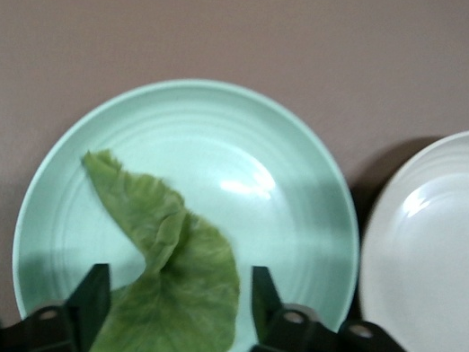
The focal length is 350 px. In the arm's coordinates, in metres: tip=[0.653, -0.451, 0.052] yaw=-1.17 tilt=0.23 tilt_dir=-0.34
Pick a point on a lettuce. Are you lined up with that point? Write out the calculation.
Lettuce: at (168, 281)
Spot straight below the gripper: (174, 272)
Offset right in the picture ≈ -0.004 m
Offset up in the picture ≈ -0.004 m
Picture right, in the arm's axes = (cos(yaw), sin(yaw)) = (cos(-1.17), sin(-1.17)) = (0.390, -0.921)
Picture up, in the arm's axes = (-sin(yaw), cos(yaw)) = (0.921, 0.390)
Move = offset right × picture right + offset up × picture up = -0.004 × (0.390, -0.921) + (-0.004) × (0.921, 0.390) = (-0.005, 0.002) m
Goal = tip + move = (0.653, -0.451) + (-0.005, 0.002) = (0.648, -0.449) m
Distance to move = √((-0.005)² + 0.002²) = 0.005 m
Lined up (within 0.02 m)? 0.005 < 0.02, so yes
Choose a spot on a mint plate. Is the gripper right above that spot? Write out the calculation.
Mint plate: at (271, 164)
Spot straight below the gripper: (174, 272)
Offset right in the picture ≈ 0.062 m
Offset up in the picture ≈ 0.062 m
Picture right, in the arm's axes = (cos(yaw), sin(yaw)) = (cos(-1.17), sin(-1.17)) = (0.390, -0.921)
Picture up, in the arm's axes = (-sin(yaw), cos(yaw)) = (0.921, 0.390)
Move = offset right × picture right + offset up × picture up = 0.062 × (0.390, -0.921) + 0.062 × (0.921, 0.390) = (0.081, -0.033) m
Goal = tip + move = (0.653, -0.451) + (0.081, -0.033) = (0.734, -0.484) m
Distance to move = √(0.081² + (-0.033)²) = 0.087 m
Lined up (within 0.02 m)? 0.087 ≥ 0.02, so no
